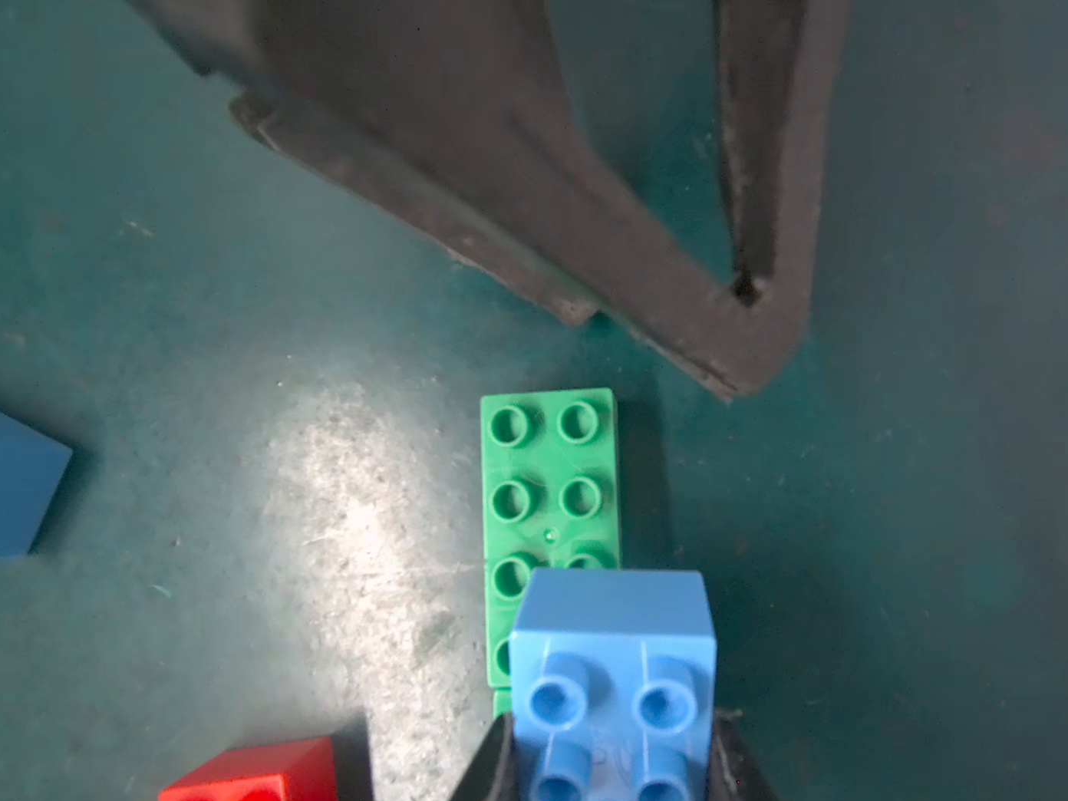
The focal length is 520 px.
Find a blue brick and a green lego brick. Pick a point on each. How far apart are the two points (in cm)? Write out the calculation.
Blue brick: pixel (614, 634), depth ~ 7.8 cm
Green lego brick: pixel (552, 522), depth ~ 12.3 cm
Gap across the image ~ 1.6 cm
Depth gap = 12.3 - 7.8 = 4.5 cm
Distance = sqrt(gap across the image**2 + depth gap**2) = sqrt(1.6**2 + 4.5**2) = 4.8 cm
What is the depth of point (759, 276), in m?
0.077
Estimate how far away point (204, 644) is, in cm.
14.9
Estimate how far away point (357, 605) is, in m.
0.147
